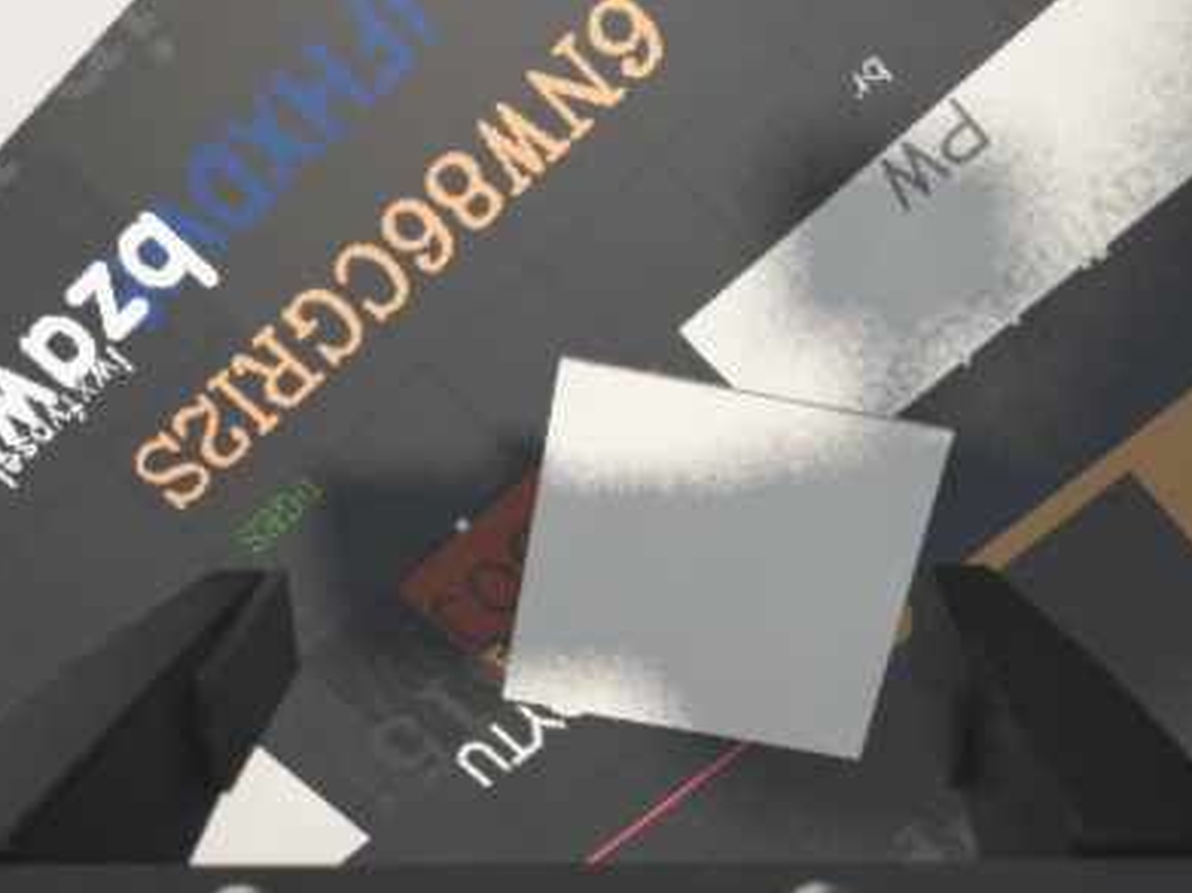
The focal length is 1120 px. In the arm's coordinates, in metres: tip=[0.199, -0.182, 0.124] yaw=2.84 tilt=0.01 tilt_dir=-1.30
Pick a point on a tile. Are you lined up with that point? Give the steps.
Tile: pixel (720, 556)
Spot straight below the gripper: (645, 339)
Offset right in the picture ≈ 0.013 m
Offset up in the picture ≈ -0.042 m
Picture right, in the arm's axes = (cos(yaw), sin(yaw)) = (cos(2.84), sin(2.84)) = (-0.955, 0.297)
Picture up, in the arm's axes = (-sin(yaw), cos(yaw)) = (-0.297, -0.955)
Move = offset right * picture right + offset up * picture up = 0.013 * (-0.955, 0.297) + (-0.042) * (-0.297, -0.955) = (0.000, 0.044) m
Goal = tip + move = (0.199, -0.182) + (0.000, 0.044) = (0.199, -0.138) m
Length of the move = sqrt(0.000^2 + 0.044^2) = 0.044 m
Lined up (within 0.02 m)? 0.044 >= 0.02, so no
